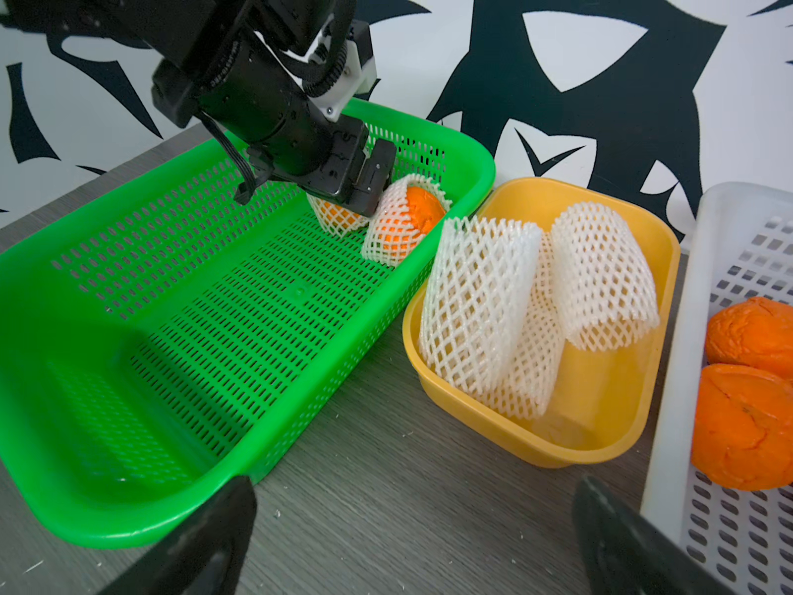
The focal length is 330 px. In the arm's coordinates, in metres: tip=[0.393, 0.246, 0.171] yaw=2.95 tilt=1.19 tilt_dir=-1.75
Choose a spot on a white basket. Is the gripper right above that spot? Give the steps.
White basket: at (682, 318)
Going straight down, the gripper lands at: (429, 561)
Gap right in the image ≈ 0.143 m
Gap up in the image ≈ 0.091 m
Image right, in the arm's axes = (cos(yaw), sin(yaw)) = (cos(2.95), sin(2.95)) = (-0.982, 0.190)
Image up, in the arm's axes = (-sin(yaw), cos(yaw)) = (-0.190, -0.982)
Move = gap right × image right + gap up × image up = 0.143 × (-0.982, 0.190) + 0.091 × (-0.190, -0.982) = (-0.158, -0.062) m
Goal = tip + move = (0.393, 0.246) + (-0.158, -0.062) = (0.235, 0.184) m
Length of the move = √((-0.158)² + (-0.062)²) = 0.170 m
Lined up (within 0.02 m)? 0.170 ≥ 0.02, so no
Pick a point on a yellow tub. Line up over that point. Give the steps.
Yellow tub: at (526, 442)
Going straight down, the gripper lands at: (429, 561)
Gap right in the image ≈ 0.058 m
Gap up in the image ≈ 0.045 m
Image right, in the arm's axes = (cos(yaw), sin(yaw)) = (cos(2.95), sin(2.95)) = (-0.982, 0.190)
Image up, in the arm's axes = (-sin(yaw), cos(yaw)) = (-0.190, -0.982)
Move = gap right × image right + gap up × image up = 0.058 × (-0.982, 0.190) + 0.045 × (-0.190, -0.982) = (-0.066, -0.033) m
Goal = tip + move = (0.393, 0.246) + (-0.066, -0.033) = (0.327, 0.213) m
Length of the move = √((-0.066)² + (-0.033)²) = 0.074 m
Lined up before the move (within 0.02 m)? 0.074 ≥ 0.02, so no
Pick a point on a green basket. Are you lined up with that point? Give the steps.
Green basket: at (115, 412)
Going straight down, the gripper lands at: (429, 561)
Gap right in the image ≈ -0.221 m
Gap up in the image ≈ 0.075 m
Image right, in the arm's axes = (cos(yaw), sin(yaw)) = (cos(2.95), sin(2.95)) = (-0.982, 0.190)
Image up, in the arm's axes = (-sin(yaw), cos(yaw)) = (-0.190, -0.982)
Move = gap right × image right + gap up × image up = -0.221 × (-0.982, 0.190) + 0.075 × (-0.190, -0.982) = (0.203, -0.116) m
Goal = tip + move = (0.393, 0.246) + (0.203, -0.116) = (0.596, 0.130) m
Length of the move = √(0.203² + (-0.116)²) = 0.234 m
Lined up (within 0.02 m)? 0.234 ≥ 0.02, so no
